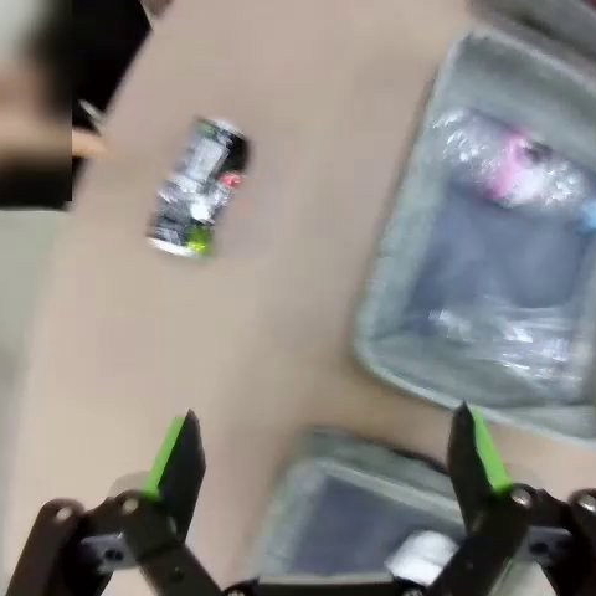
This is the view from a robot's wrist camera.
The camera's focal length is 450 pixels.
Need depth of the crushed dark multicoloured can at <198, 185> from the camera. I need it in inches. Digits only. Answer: 13.4
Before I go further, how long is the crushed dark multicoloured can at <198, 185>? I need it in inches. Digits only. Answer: 4.4
